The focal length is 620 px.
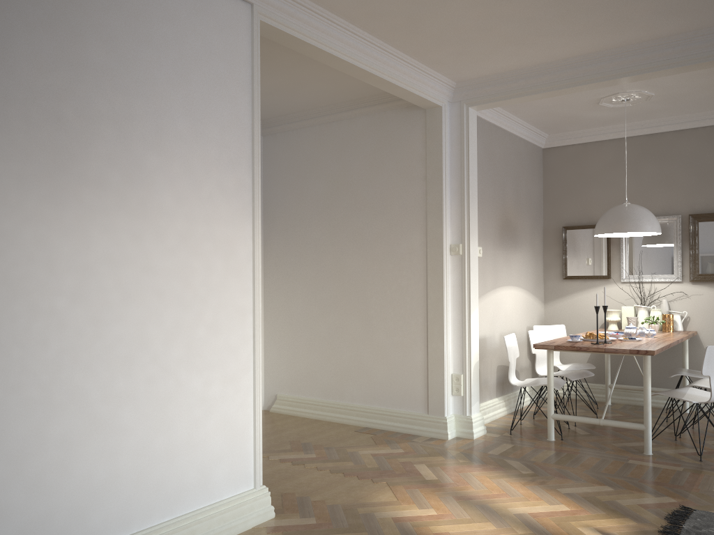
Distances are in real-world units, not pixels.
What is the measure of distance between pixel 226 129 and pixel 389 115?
239 cm

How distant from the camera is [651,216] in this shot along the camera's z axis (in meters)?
5.09

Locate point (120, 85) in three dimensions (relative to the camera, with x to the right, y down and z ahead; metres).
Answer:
(-0.99, -0.80, 2.58)

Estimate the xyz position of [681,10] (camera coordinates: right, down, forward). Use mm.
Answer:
(1872, -1542, 3565)

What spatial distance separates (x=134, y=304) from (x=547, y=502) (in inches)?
95.6

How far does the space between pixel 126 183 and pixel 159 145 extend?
249 millimetres

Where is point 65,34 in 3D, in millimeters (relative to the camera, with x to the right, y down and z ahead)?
(-1129, -940, 2392)

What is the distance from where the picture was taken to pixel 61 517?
7.74 feet

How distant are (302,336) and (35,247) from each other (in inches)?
140

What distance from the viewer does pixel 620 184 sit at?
6.22 meters

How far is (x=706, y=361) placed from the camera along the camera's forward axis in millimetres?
4173

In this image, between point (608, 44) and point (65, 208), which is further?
point (608, 44)

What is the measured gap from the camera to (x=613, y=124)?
6.14 m

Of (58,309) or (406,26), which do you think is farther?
(406,26)

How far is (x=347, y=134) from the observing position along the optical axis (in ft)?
17.8

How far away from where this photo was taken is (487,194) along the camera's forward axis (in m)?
5.52

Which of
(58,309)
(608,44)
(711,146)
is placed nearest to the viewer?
(58,309)

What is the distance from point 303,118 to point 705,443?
424 cm

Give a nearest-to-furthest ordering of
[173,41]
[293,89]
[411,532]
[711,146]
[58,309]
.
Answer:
[58,309] < [173,41] < [411,532] < [293,89] < [711,146]

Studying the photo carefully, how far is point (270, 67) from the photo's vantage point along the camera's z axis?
14.7ft

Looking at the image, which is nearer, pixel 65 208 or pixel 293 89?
pixel 65 208

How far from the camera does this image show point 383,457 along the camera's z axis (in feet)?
14.2

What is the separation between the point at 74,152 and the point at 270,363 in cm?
379
